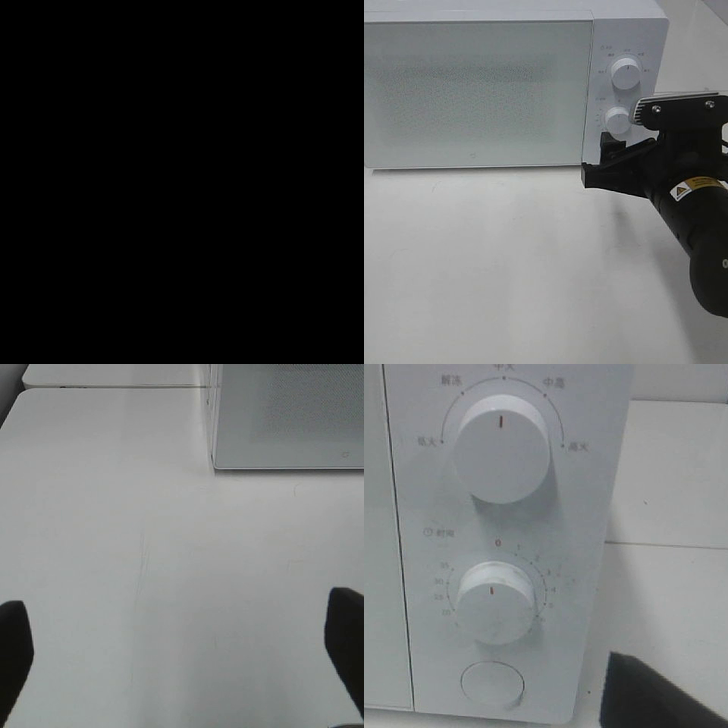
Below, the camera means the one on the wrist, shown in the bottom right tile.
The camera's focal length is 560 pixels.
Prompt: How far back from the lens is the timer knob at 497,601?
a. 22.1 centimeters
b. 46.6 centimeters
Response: a

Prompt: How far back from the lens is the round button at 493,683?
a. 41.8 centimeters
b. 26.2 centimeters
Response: b

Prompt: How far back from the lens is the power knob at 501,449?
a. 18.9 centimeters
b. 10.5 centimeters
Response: a

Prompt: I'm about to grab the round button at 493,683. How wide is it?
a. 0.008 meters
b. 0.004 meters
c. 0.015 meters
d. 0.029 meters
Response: d

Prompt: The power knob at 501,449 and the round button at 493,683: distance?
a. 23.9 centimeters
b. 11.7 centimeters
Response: b

